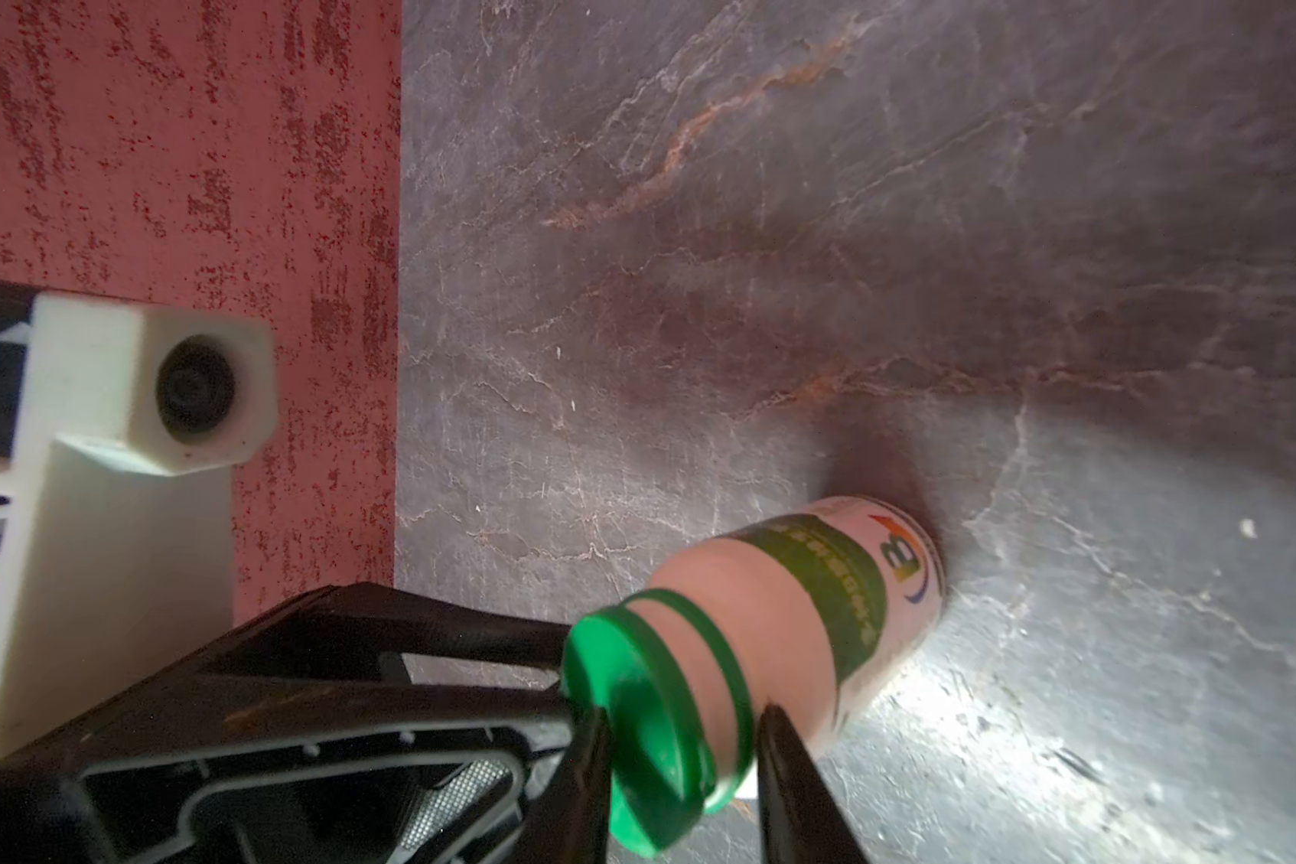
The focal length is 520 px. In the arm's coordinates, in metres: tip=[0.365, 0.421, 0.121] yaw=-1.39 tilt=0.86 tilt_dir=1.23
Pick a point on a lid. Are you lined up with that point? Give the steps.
Lid: pixel (618, 674)
Spot straight below the gripper: (672, 741)
Error right in the picture ≈ -0.009 m
Error up in the picture ≈ 0.011 m
Picture right, in the arm's axes = (cos(yaw), sin(yaw)) = (cos(-1.39), sin(-1.39)) = (0.180, -0.984)
Picture up, in the arm's axes = (-sin(yaw), cos(yaw)) = (0.984, 0.180)
Move = error right × picture right + error up × picture up = -0.009 × (0.180, -0.984) + 0.011 × (0.984, 0.180) = (0.009, 0.011) m
Goal = tip + move = (0.365, 0.421) + (0.009, 0.011) = (0.374, 0.432) m
Distance to move = √(0.009² + 0.011²) = 0.014 m
Lined up (within 0.02 m)? 0.014 < 0.02, so yes
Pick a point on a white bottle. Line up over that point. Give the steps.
White bottle: pixel (786, 614)
Spot straight below the gripper: (672, 741)
Error right in the picture ≈ 0.005 m
Error up in the picture ≈ 0.015 m
Picture right, in the arm's axes = (cos(yaw), sin(yaw)) = (cos(-1.39), sin(-1.39)) = (0.180, -0.984)
Picture up, in the arm's axes = (-sin(yaw), cos(yaw)) = (0.984, 0.180)
Move = error right × picture right + error up × picture up = 0.005 × (0.180, -0.984) + 0.015 × (0.984, 0.180) = (0.016, -0.002) m
Goal = tip + move = (0.365, 0.421) + (0.016, -0.002) = (0.381, 0.419) m
Distance to move = √(0.016² + (-0.002)²) = 0.016 m
Lined up already (within 0.02 m)? 0.016 < 0.02, so yes
